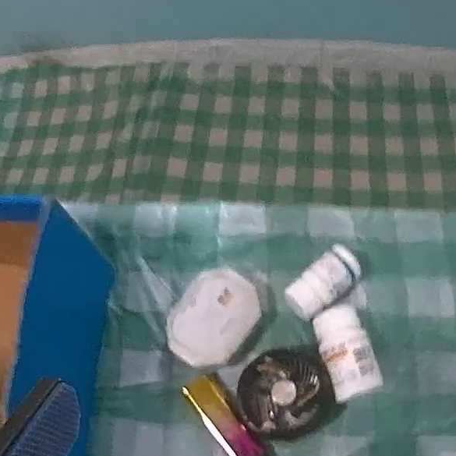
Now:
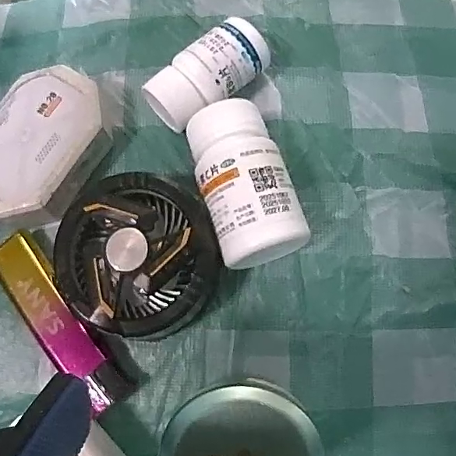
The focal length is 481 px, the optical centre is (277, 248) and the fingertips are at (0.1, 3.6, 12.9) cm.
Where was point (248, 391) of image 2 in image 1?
out of view
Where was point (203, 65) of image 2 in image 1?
[322, 281]
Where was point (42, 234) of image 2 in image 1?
[217, 375]
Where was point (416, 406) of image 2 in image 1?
out of view
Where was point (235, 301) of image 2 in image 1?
[339, 419]
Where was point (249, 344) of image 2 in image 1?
[345, 444]
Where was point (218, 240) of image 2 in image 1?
[333, 387]
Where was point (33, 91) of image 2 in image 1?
[212, 286]
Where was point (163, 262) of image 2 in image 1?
[304, 399]
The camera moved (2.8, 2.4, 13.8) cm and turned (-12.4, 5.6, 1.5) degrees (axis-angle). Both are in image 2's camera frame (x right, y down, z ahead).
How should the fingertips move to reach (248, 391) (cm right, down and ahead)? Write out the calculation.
Same point in image 1: out of view, so can't triangulate
Estimated depth ≈ 11.7 cm
Right of the camera = (x - centre x) × depth / focal length = (248 - 277) × 11.7 / 481 = -0.7 cm
Down from the camera = (y - centre y) × depth / focal length = (391 - 248) × 11.7 / 481 = 3.5 cm
From the fingertips = (right, down, depth) - fingertips = (-0.7, 3.5, 11.7) - (0.1, 3.6, 12.9) = (-0.8, -0.1, -1.2) cm
Between the fingers? yes
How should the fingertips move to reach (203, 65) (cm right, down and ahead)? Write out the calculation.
Same point in image 1: (322, 281)
Lens distortion: too large to triangulate
Estimated depth ≈ 17.7 cm
Right of the camera ≈ -2.9 cm
Down from the camera ≈ -7.1 cm
From the fingertips = (right, down, depth) - fingertips = (-2.9, -7.1, 17.7) - (0.1, 3.6, 12.9) = (-3.0, -10.7, 4.8) cm
Between the fingers? no
